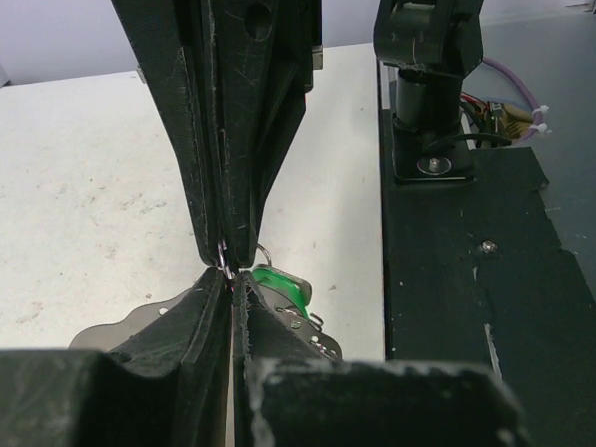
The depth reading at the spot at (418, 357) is 29.9 cm.
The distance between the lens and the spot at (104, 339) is 33.2 cm.
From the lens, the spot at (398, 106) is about 46.5 cm away.
